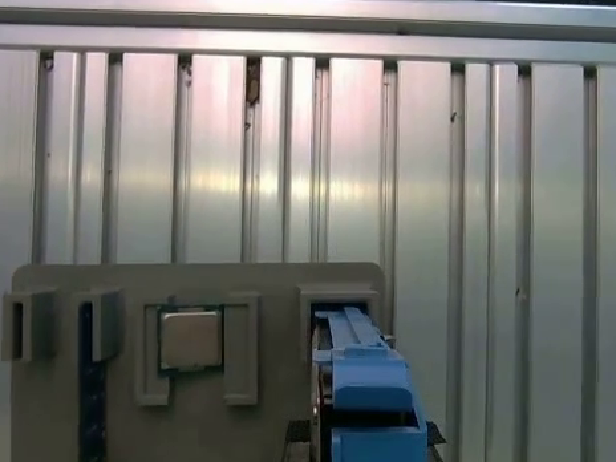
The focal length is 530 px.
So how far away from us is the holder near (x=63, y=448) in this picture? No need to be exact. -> 289 millimetres
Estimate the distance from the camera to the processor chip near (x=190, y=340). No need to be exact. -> 283 millimetres
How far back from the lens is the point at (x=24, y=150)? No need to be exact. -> 307 millimetres
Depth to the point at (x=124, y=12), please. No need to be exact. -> 310 millimetres
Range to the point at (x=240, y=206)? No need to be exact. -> 304 millimetres
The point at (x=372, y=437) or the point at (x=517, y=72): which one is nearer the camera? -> the point at (x=372, y=437)
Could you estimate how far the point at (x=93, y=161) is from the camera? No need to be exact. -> 306 millimetres
